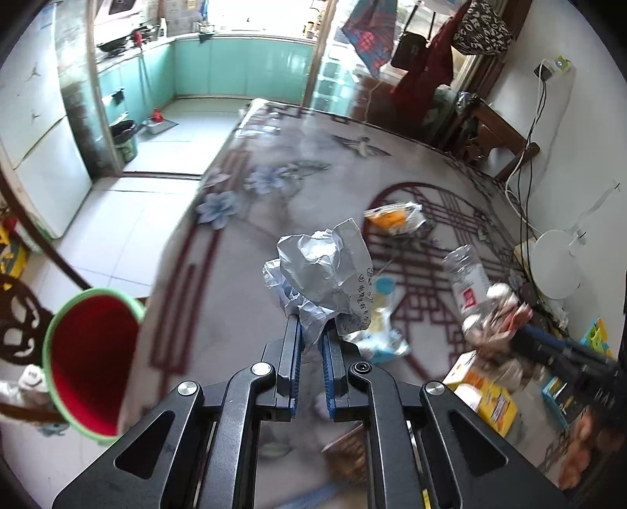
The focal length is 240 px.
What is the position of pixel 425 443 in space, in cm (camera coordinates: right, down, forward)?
(3.5, 5.6, 5.0)

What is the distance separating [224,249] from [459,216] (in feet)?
1.431

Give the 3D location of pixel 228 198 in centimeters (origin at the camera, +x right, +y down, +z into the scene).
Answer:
(-11.2, -8.1, 31.3)

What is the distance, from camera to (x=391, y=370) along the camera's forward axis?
0.763ft

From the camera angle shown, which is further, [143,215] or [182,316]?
[143,215]

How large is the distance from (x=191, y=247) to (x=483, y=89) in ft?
4.103

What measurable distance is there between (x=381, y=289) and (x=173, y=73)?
2812 millimetres

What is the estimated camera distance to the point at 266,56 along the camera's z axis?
1.683 metres

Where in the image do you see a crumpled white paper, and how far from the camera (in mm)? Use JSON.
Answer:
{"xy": [321, 274], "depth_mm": 100}

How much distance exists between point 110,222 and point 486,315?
62.73 inches

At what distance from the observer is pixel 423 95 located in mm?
768

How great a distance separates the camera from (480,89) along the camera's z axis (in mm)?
671

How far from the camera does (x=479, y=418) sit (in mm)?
46

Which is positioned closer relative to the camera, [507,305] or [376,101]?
[507,305]

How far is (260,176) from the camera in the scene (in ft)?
1.149

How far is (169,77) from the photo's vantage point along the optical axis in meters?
1.621

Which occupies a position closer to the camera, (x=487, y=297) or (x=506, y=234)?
(x=487, y=297)

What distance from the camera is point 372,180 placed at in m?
0.404
